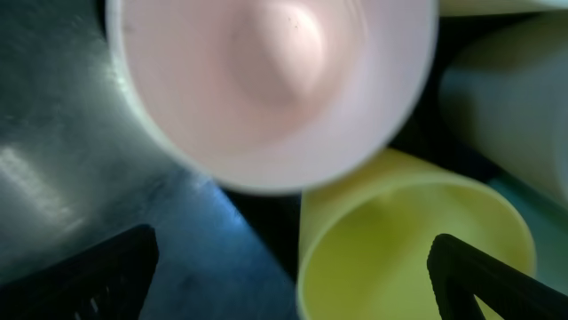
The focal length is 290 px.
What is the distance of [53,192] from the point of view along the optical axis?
166 millimetres

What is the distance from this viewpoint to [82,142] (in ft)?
0.525

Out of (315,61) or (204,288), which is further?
(204,288)

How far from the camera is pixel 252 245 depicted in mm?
184

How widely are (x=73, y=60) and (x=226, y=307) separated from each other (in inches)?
6.87

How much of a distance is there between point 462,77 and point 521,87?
36 mm

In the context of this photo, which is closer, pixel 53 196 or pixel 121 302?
pixel 121 302

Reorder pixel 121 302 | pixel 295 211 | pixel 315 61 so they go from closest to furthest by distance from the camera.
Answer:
1. pixel 121 302
2. pixel 315 61
3. pixel 295 211

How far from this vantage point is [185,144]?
0.075 meters

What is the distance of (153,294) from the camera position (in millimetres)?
188

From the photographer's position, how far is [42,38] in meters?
0.144

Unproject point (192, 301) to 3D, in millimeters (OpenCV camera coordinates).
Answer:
(-58, 95, 192)

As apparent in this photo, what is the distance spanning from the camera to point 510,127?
11.7 cm

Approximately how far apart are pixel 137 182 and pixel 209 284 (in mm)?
81

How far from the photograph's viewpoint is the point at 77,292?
0.060 m

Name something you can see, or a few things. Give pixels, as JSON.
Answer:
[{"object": "yellow cup", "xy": [417, 240]}]

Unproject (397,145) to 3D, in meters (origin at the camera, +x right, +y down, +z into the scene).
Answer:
(0.068, -0.009, 0.166)
